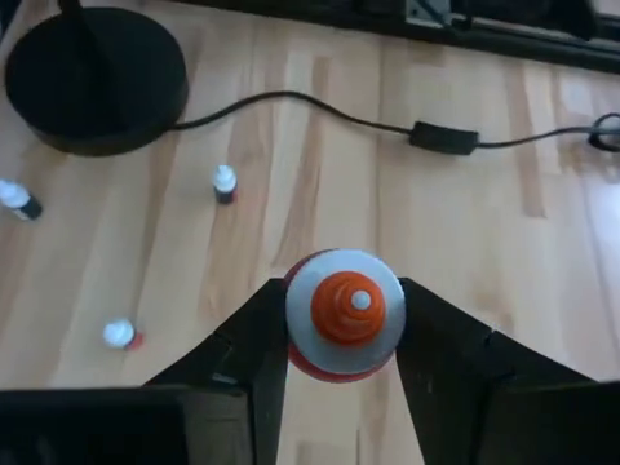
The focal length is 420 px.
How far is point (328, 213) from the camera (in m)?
0.373
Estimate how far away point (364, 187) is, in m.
0.388
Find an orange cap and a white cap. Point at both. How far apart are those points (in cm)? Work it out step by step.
Orange cap: at (349, 301), depth ≈ 8.5 cm
White cap: at (119, 331), depth ≈ 27.8 cm
Gap across the image ≈ 14.4 cm
Depth gap = 27.8 - 8.5 = 19.3 cm
Total distance = √(gap across the image² + depth gap²) = √(14.4² + 19.3²) = 24.1 cm
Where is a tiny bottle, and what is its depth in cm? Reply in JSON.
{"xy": [13, 194], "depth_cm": 30.6}
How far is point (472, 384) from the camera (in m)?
0.069
